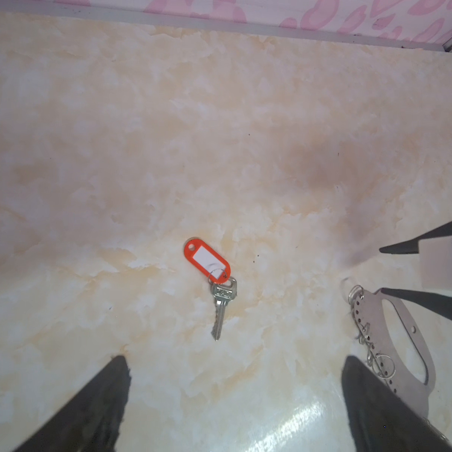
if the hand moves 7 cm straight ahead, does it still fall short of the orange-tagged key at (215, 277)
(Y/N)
Y.
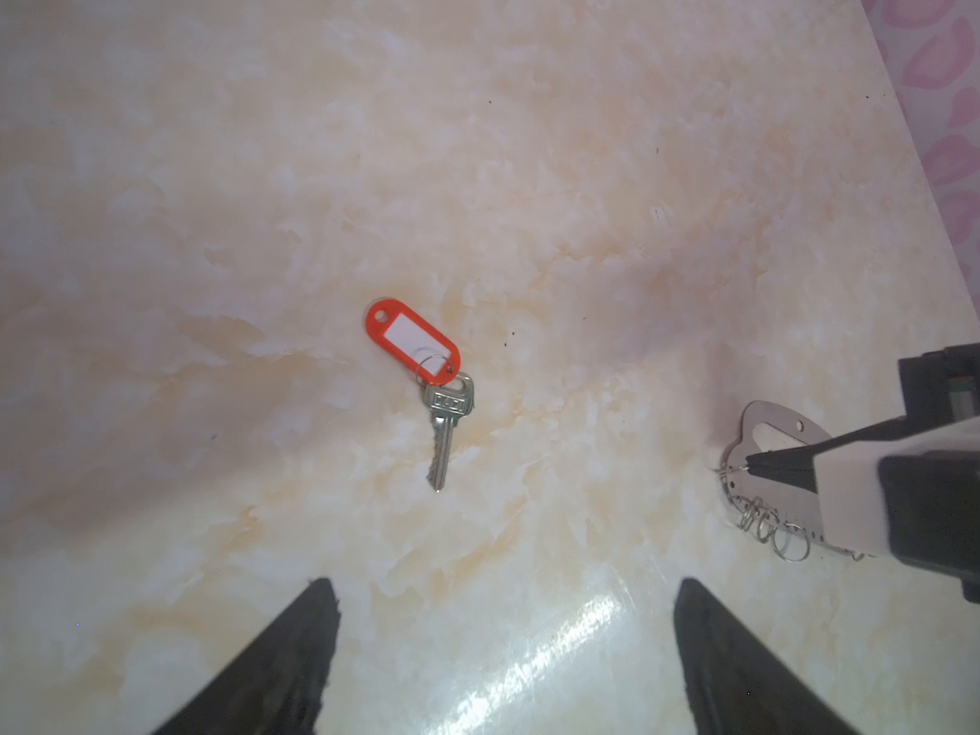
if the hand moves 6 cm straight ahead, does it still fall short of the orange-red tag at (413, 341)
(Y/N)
Y.
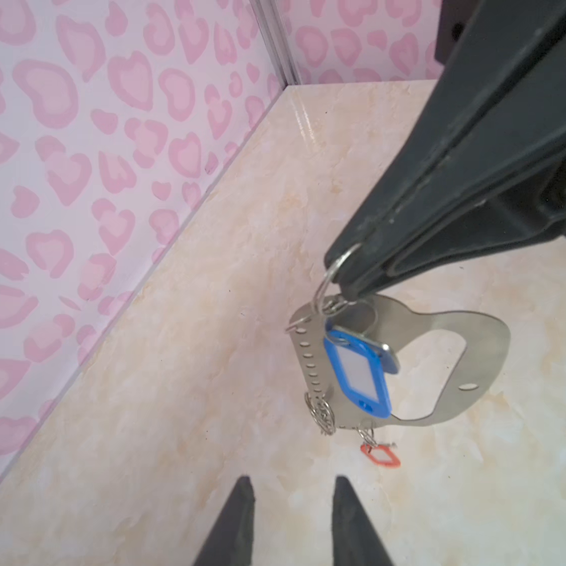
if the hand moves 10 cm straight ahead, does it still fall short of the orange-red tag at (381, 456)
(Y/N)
Y.
